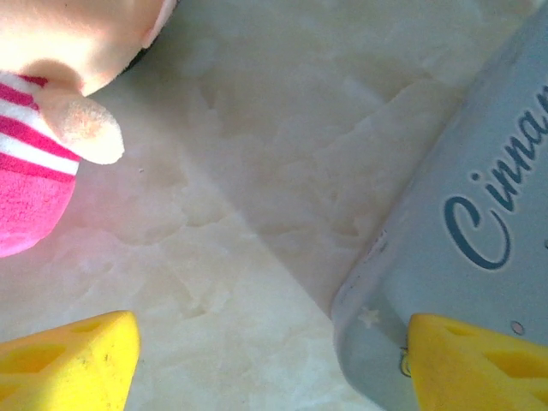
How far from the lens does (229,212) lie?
6.81 inches

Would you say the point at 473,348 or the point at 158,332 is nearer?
the point at 473,348

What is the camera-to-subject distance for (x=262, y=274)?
169 mm

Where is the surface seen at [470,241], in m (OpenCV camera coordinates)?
(0.059, 0.009, 0.097)

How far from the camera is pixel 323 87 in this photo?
0.598 feet

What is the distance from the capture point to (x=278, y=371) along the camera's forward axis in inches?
6.44

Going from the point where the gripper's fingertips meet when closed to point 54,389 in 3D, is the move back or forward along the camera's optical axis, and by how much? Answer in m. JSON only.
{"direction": "back", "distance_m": 0.033}

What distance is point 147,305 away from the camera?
16.6cm

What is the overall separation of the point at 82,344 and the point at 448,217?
10.0cm

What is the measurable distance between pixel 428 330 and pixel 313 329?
91 mm

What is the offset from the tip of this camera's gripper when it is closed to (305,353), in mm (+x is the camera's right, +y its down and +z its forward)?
(17, 37, 71)

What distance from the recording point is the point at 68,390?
0.064 m

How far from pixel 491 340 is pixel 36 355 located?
0.100 metres

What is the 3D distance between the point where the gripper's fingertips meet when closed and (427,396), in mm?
42

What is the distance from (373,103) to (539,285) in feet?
0.387

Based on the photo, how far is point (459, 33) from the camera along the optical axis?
188 millimetres

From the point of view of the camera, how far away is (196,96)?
18.0cm

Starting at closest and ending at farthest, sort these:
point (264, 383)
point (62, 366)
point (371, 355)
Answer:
point (62, 366) < point (371, 355) < point (264, 383)

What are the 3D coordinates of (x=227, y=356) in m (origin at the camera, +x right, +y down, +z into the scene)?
(-0.020, 0.072, 0.164)

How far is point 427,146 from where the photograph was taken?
0.179 m

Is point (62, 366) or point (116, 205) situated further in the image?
point (116, 205)

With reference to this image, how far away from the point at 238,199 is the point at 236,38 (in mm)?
89

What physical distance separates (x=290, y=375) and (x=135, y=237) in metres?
0.103

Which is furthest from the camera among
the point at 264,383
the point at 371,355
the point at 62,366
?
the point at 264,383

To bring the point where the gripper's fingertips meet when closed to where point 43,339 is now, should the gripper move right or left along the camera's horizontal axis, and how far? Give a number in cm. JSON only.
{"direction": "left", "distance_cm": 5.1}

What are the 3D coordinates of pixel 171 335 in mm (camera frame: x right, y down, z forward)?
(-47, 62, 165)

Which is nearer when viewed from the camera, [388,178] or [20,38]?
[20,38]
